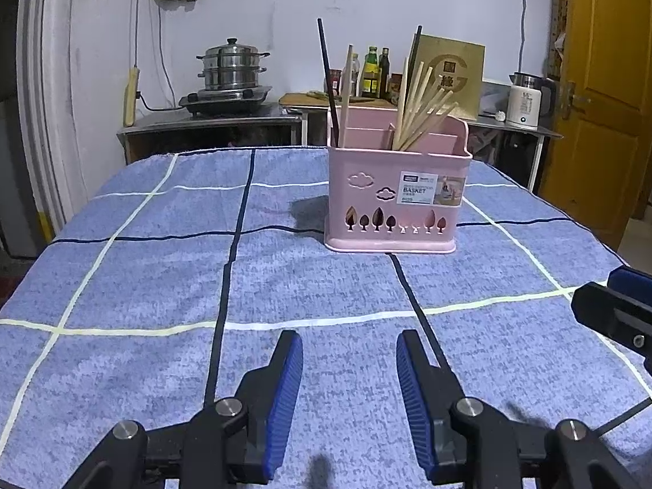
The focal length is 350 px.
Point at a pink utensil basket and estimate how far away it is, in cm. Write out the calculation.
Position in the image: (389, 201)
Opposite edges: (329, 178), (464, 182)
Apparent size = √((464 − 329)² + (182 − 178)²) = 135 px
Real size ≈ 13.7 cm
Distance = focal length × real size / apparent size = 350 × 13.7 / 135 = 35.5 cm
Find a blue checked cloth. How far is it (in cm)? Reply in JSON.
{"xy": [170, 289], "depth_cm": 28.7}
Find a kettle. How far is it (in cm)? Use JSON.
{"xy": [526, 108], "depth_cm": 124.3}
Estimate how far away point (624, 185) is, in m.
1.578
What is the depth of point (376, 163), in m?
0.330
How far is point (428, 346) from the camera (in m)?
0.255
